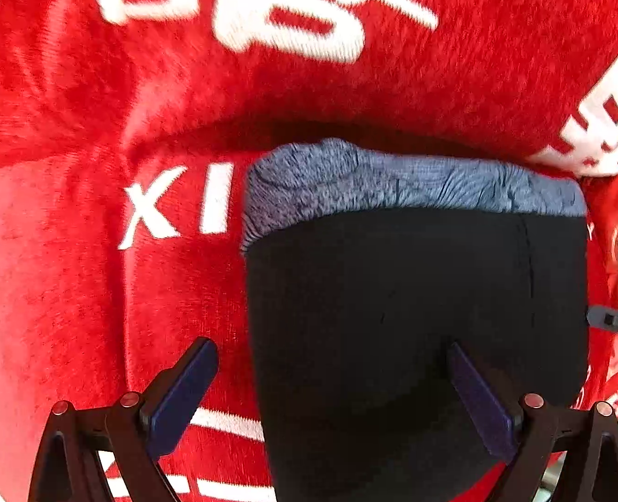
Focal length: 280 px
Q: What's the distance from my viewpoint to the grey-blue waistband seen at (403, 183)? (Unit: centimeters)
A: 12.7
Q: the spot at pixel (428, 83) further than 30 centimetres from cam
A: no
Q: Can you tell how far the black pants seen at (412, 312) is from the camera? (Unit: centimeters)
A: 11.4
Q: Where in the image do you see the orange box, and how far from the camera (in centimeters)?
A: no orange box in this image
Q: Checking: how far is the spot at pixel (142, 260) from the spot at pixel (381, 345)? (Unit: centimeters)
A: 16.3
